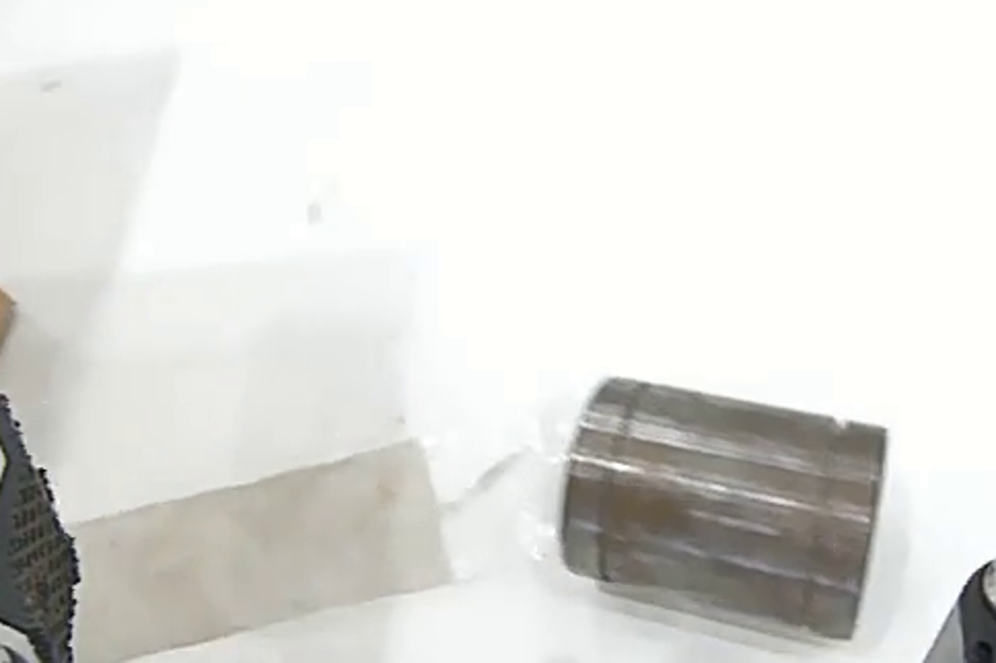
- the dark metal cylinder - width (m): 0.072
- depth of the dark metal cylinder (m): 0.223
